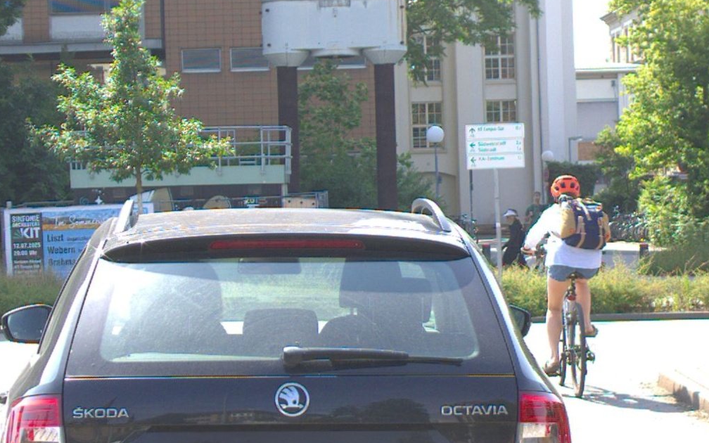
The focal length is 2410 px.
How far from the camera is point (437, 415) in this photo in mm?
6335

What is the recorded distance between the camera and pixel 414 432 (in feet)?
20.5

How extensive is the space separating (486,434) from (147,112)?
1437 inches

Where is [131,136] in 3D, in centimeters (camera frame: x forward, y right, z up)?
(4328, -402, 153)

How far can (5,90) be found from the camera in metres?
63.1

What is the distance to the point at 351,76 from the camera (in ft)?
228

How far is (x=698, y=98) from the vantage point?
7966 centimetres

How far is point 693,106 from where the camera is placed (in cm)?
7941

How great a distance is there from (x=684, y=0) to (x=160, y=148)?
3827 cm

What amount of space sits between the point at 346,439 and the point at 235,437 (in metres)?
0.33

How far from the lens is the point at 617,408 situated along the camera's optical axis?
17.1 m

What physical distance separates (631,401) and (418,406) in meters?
11.5

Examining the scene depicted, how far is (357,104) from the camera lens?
227ft

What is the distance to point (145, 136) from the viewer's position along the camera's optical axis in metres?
42.3

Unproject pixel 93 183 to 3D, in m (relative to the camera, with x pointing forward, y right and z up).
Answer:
(53.30, -5.78, 0.85)

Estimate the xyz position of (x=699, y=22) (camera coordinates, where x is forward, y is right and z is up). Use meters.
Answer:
(77.22, 11.02, 6.31)
